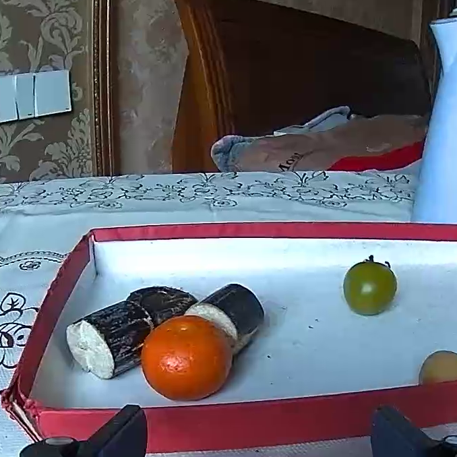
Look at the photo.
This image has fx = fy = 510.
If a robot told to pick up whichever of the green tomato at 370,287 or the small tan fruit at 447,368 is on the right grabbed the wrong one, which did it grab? the green tomato
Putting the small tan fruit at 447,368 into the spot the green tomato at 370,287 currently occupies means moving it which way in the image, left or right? left
